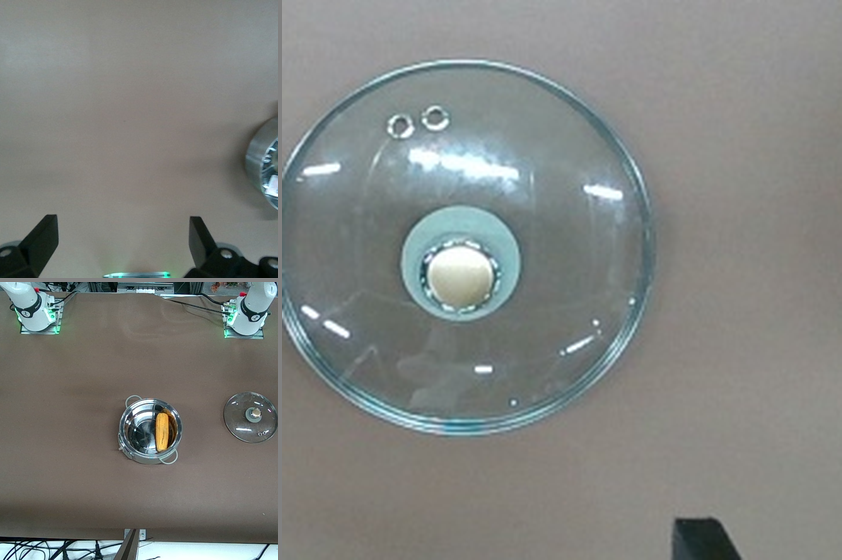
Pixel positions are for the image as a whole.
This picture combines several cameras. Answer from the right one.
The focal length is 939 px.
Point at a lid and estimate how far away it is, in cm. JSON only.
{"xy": [459, 250], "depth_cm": 51.0}
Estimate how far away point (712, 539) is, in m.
0.136
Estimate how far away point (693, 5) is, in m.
0.557
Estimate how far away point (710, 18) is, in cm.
55.9
